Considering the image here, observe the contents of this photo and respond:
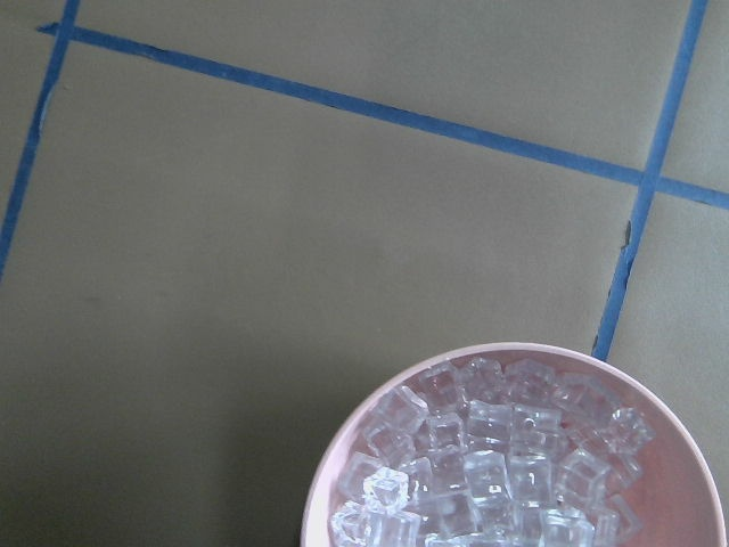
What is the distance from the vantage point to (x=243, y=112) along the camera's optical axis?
1.159 ft

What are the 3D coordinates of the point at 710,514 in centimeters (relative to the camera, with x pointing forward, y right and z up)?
(24.9, 16.4, -11.6)

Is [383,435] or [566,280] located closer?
[383,435]

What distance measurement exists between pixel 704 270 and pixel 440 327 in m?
0.175

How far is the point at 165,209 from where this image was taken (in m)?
0.356

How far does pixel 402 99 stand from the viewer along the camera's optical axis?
1.144 feet

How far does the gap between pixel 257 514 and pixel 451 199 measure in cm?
24.8

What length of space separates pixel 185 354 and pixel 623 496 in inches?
11.18

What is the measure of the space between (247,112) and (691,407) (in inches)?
13.83

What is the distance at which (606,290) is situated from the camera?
0.344 m

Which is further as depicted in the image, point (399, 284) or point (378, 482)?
point (399, 284)

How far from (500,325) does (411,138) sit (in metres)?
0.137

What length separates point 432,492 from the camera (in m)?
0.294

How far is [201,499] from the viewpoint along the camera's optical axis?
0.357m

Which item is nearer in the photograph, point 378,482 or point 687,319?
point 378,482

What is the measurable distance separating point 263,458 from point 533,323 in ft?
0.661

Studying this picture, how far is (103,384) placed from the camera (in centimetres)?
35.9

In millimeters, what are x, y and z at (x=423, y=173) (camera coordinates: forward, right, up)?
(348, 38, 65)

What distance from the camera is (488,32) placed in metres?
0.346

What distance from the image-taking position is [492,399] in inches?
11.74

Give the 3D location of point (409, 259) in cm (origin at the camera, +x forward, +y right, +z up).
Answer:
(34.9, 2.9, 0.8)
